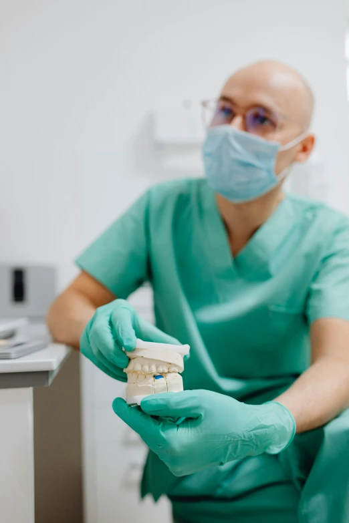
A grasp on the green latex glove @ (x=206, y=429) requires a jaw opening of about 86 millimetres.
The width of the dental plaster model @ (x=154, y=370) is 67 millimetres.
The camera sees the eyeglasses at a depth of 1189 millimetres.
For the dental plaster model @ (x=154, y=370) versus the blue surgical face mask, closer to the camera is the dental plaster model.
